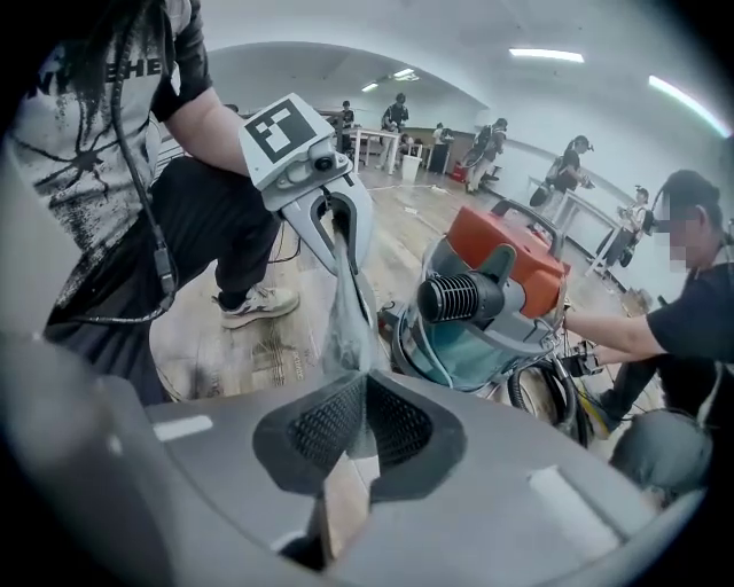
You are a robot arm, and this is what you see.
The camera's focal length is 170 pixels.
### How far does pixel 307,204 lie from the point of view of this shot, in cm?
18.6 cm.

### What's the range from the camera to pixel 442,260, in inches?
10.7 in.

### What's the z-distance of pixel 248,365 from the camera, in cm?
43.1 cm.

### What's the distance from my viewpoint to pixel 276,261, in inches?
29.2 in.

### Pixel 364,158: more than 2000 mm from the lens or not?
Yes.

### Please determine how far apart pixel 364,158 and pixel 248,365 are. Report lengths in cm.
498.1 cm.

